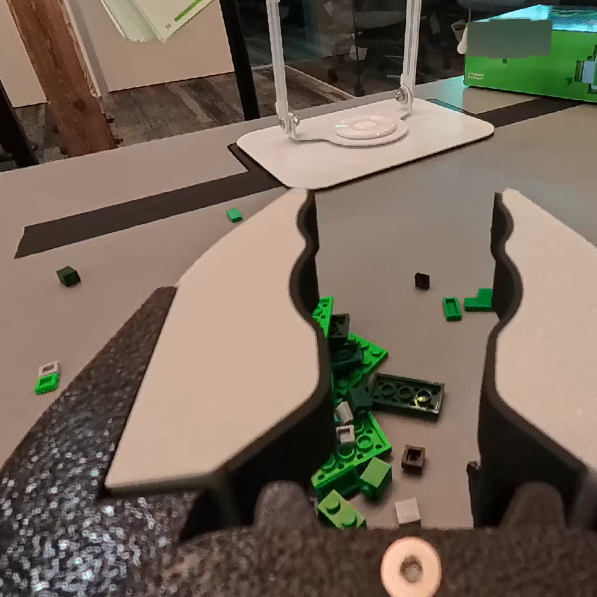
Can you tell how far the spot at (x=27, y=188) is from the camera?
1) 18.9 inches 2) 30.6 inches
1) 18.9 inches
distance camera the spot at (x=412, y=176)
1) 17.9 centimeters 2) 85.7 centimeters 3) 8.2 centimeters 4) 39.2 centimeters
4) 39.2 centimeters
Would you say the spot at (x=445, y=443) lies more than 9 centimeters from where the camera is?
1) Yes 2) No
1) Yes
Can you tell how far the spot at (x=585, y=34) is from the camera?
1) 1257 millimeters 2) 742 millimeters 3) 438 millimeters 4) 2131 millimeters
3) 438 millimeters
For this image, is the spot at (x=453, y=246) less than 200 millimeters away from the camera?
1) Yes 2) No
2) No
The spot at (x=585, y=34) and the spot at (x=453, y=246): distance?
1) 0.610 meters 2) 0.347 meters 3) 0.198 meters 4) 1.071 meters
2) 0.347 meters
